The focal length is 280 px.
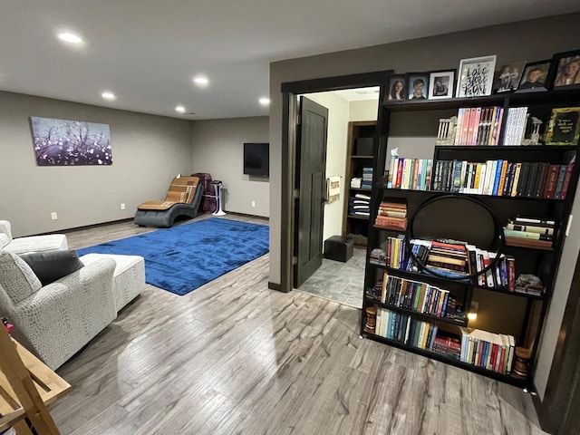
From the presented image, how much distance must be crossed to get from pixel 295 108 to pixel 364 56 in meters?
0.74

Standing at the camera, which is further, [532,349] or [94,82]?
[94,82]

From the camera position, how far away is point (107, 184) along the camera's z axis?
5586 millimetres

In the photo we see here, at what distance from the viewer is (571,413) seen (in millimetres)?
1422

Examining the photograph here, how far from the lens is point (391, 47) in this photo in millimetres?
2105

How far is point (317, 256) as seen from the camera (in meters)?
3.64

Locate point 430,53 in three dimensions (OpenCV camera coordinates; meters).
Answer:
(0.98, -1.15, 1.98)

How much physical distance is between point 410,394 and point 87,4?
302 cm

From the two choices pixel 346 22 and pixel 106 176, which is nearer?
pixel 346 22

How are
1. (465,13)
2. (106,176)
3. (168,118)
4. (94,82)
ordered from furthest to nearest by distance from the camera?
1. (168,118)
2. (106,176)
3. (94,82)
4. (465,13)

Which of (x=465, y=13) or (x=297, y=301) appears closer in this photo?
(x=465, y=13)

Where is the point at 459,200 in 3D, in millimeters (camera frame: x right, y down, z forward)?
(1212, -120, 2027)

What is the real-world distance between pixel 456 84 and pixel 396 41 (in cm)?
57

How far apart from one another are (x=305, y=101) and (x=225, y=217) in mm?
4355

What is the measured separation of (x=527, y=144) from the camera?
164 centimetres

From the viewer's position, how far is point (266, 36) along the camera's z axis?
205cm

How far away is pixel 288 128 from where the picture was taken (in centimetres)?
264

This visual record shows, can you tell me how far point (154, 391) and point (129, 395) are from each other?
0.14 meters

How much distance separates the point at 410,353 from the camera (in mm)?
2127

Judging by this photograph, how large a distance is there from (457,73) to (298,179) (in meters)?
1.53

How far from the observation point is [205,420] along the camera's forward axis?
1559mm

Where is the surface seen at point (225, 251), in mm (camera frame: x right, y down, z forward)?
(-970, 509, 4254)

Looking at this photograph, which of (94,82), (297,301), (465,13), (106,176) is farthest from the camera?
(106,176)
